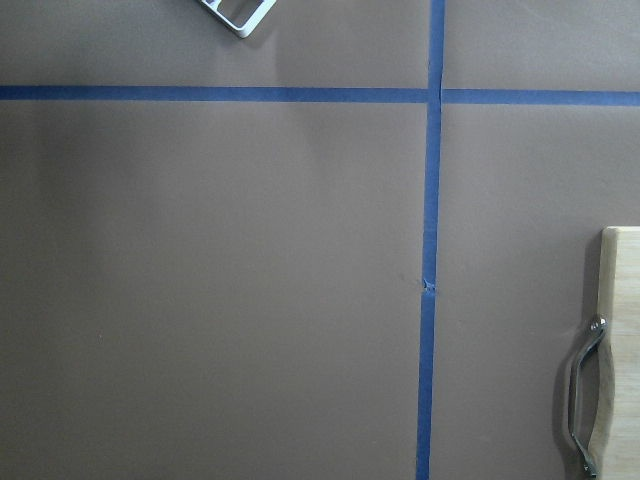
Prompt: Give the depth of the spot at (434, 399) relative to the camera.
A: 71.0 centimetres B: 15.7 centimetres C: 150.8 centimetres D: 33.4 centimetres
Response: D

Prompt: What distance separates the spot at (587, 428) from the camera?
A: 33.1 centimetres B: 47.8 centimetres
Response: A

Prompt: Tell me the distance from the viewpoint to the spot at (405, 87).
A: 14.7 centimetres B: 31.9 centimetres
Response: B

